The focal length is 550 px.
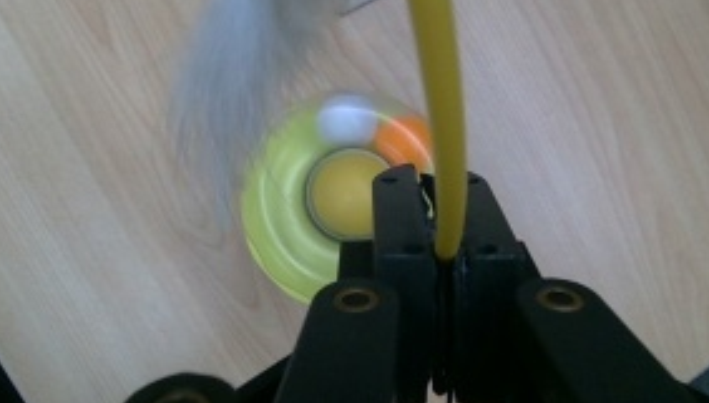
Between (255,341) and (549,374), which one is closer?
(549,374)

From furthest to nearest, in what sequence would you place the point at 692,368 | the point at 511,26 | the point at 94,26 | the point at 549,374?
the point at 692,368, the point at 511,26, the point at 94,26, the point at 549,374

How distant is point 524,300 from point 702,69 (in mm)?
343

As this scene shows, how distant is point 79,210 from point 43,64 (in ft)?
0.248

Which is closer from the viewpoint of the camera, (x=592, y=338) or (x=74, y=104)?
(x=592, y=338)

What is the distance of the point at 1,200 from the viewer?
27.9 centimetres

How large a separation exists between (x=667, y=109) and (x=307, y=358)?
0.344m

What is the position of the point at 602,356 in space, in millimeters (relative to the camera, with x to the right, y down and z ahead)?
(27, 17, 60)

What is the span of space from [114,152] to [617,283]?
29.7cm

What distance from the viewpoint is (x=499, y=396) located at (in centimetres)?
8.2

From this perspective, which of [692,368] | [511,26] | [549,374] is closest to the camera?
[549,374]

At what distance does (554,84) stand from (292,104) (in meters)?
0.156

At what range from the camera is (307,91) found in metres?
0.299

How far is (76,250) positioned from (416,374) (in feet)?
0.829

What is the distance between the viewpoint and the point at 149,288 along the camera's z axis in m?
0.291

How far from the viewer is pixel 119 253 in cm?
28.8

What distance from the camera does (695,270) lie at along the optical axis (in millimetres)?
336

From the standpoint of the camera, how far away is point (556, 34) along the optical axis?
318 millimetres

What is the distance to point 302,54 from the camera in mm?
297

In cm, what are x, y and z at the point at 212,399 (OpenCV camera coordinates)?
(-1.5, 2.0, 5.9)

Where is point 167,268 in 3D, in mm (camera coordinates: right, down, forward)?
(-97, 34, 292)

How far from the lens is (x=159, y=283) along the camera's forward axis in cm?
29.2
